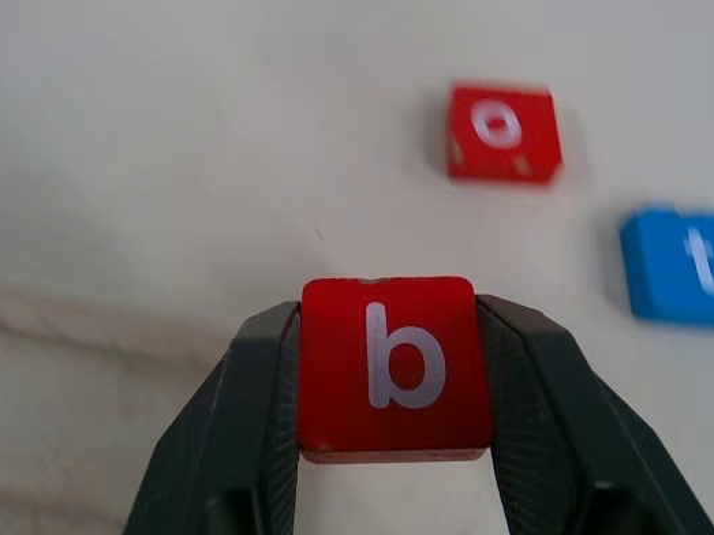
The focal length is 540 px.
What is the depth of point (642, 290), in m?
0.14
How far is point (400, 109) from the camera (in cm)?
17.6
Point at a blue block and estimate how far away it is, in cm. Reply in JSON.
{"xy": [694, 269], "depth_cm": 14.2}
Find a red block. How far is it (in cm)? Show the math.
Position in the image: (393, 389)
Opposite edges: (393, 279), (395, 461)
Size in the image = sqrt((395 - 393)**2 + (461 - 279)**2) = 182 px
Physical size ~ 3.2 cm
Depth = focal length * physical size / size in the image = 540 * 3.2 / 182 = 9.5 cm
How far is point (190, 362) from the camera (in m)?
0.13
